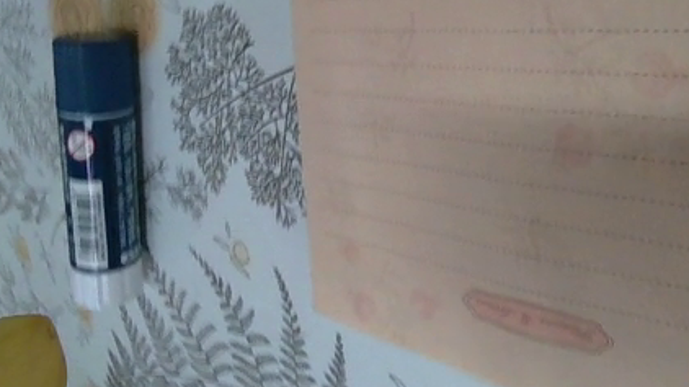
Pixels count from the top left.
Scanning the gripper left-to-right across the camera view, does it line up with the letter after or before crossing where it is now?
after
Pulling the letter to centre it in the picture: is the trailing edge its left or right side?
right
